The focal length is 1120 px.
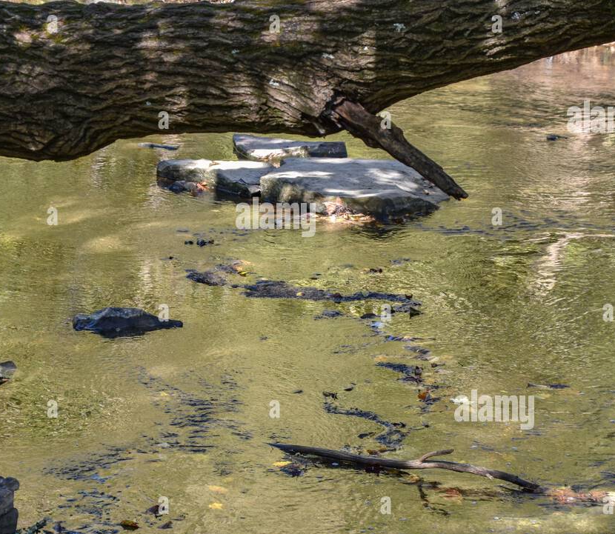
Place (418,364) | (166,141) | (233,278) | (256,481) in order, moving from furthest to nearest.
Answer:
(166,141), (233,278), (418,364), (256,481)

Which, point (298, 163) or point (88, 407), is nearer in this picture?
point (88, 407)

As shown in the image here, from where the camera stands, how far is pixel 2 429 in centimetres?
554

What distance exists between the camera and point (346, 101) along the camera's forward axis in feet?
11.6

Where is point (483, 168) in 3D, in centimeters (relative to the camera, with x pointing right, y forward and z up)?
(175, 1117, 98)

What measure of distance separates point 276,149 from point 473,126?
324 centimetres

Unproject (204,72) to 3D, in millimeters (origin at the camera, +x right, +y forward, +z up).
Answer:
(-331, 3556, 624)

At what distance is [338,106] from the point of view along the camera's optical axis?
3.54 m

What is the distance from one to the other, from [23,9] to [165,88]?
556mm

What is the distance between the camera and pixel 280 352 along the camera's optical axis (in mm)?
6537

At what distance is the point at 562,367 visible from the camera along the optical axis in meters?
6.42

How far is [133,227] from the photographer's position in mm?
9030

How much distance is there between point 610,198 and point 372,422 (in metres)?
5.22

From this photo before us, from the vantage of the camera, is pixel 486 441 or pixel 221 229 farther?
pixel 221 229

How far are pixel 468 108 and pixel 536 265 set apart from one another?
22.1 feet

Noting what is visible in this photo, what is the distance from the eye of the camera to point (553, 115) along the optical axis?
1417 cm

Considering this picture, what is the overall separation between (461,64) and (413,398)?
2774 millimetres

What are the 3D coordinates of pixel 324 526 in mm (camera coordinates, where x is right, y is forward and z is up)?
(72, 4695, -1087)

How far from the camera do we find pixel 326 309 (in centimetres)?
723

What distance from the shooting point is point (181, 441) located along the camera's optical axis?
17.9 ft

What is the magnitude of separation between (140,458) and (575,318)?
3.20 m

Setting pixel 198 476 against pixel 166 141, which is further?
pixel 166 141

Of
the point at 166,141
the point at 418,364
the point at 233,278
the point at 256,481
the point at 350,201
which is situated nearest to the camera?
the point at 256,481
